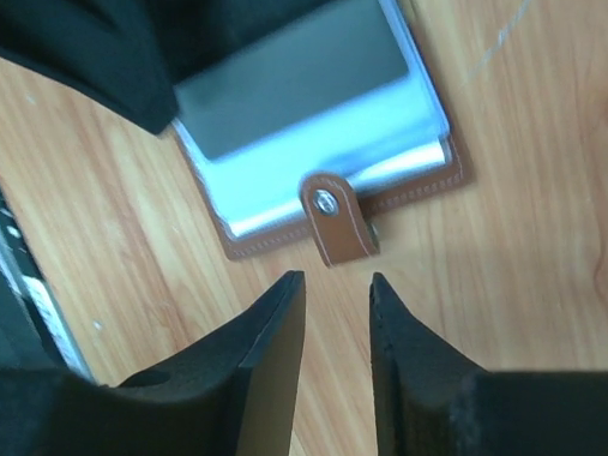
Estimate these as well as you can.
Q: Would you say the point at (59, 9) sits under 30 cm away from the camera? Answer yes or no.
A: Yes.
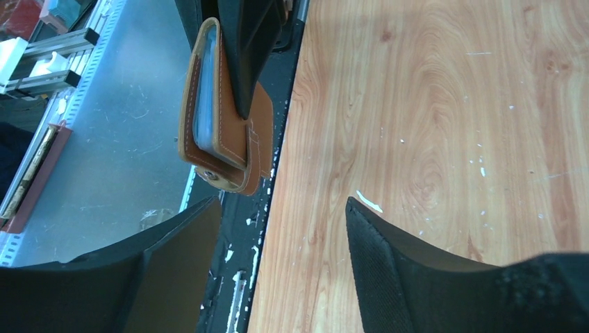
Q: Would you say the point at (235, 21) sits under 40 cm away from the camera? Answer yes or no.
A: Yes.
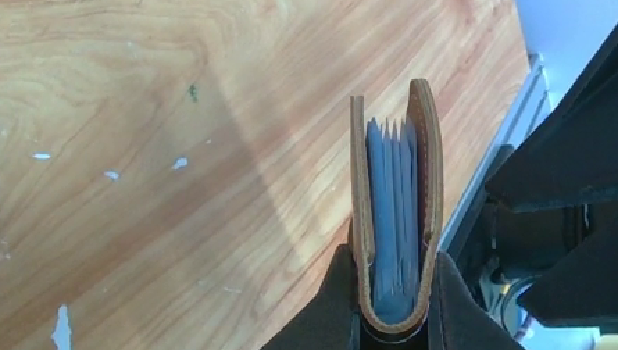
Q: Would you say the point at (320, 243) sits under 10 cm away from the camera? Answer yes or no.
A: No.
